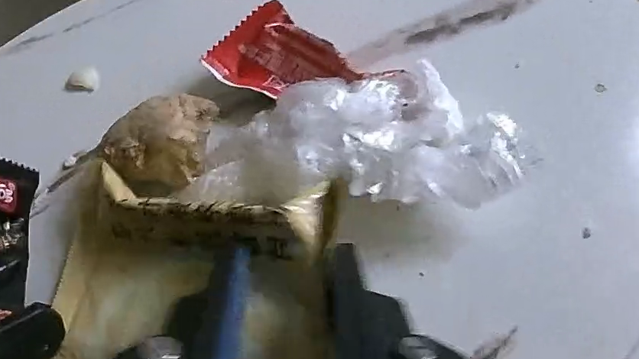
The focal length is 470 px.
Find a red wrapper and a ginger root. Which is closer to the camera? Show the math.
Red wrapper: at (278, 53), depth ~ 16.2 cm
Ginger root: at (164, 138), depth ~ 13.8 cm
Compare the depths: 13.8 < 16.2
Closer to the camera: ginger root
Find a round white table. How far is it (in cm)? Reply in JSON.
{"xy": [630, 76], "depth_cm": 15.0}
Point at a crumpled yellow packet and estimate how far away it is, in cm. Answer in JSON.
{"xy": [150, 299], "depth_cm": 12.3}
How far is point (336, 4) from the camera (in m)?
0.204
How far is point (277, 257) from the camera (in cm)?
11.8
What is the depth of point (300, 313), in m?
0.110
